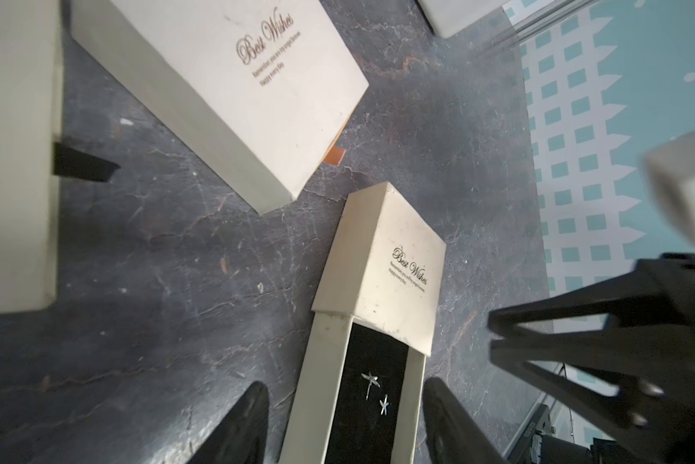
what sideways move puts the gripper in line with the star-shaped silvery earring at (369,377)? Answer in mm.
Right: 16 mm
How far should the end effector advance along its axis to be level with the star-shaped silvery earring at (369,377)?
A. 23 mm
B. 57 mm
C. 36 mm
B.
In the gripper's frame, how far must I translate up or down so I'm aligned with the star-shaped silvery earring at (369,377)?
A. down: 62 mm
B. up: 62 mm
A.
